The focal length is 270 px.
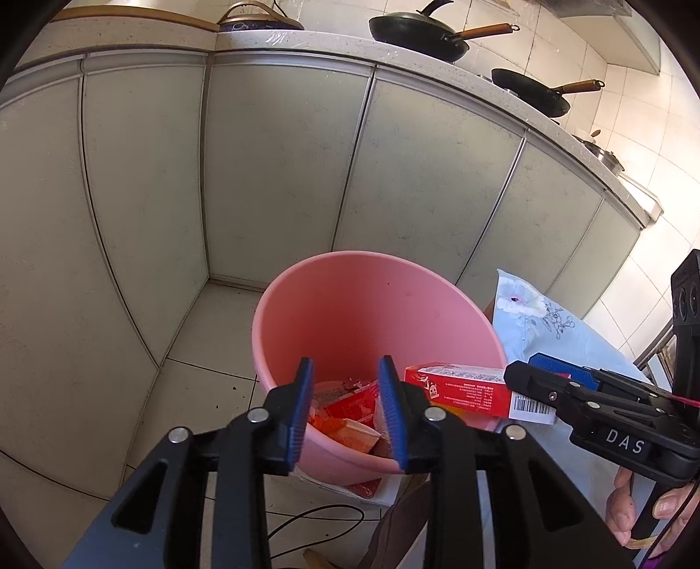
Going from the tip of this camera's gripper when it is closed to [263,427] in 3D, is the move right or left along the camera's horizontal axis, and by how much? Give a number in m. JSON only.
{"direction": "left", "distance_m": 0.025}

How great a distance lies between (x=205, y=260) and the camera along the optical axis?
756mm

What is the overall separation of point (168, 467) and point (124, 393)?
549 millimetres

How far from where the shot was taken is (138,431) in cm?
43.0

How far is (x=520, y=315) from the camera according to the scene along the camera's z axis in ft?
0.916

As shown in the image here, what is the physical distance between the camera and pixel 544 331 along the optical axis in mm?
268

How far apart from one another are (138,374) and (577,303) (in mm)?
1500

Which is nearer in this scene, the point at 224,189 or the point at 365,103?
the point at 365,103

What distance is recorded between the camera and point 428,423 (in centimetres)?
7.3

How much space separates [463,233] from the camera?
2.241ft

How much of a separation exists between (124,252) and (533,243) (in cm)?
102.8

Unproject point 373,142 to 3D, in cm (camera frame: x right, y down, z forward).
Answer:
(5.7, -34.8, 53.8)

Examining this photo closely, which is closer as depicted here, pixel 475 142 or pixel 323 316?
pixel 323 316

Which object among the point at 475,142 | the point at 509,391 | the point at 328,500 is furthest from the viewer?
the point at 475,142

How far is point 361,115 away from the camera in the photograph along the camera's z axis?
494 mm

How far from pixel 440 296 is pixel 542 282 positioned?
77.0 cm

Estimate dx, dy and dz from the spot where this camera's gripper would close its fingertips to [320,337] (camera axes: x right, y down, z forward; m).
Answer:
(-0.033, 0.014, 0.191)

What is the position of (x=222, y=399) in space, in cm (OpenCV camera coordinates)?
(-31.1, 25.3, 58.3)

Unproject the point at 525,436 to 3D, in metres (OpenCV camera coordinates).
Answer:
(0.054, 0.043, 0.061)

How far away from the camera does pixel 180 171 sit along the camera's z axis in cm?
47.9

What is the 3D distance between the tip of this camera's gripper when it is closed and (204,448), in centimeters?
8.1

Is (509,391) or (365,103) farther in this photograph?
(365,103)

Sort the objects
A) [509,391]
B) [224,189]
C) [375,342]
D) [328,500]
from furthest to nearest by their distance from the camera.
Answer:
1. [224,189]
2. [328,500]
3. [375,342]
4. [509,391]

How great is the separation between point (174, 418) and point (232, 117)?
0.725 meters

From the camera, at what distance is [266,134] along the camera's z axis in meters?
0.521

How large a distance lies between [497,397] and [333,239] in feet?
2.050

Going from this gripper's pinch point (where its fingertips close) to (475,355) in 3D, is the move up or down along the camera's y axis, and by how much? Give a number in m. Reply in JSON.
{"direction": "down", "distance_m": 0.025}
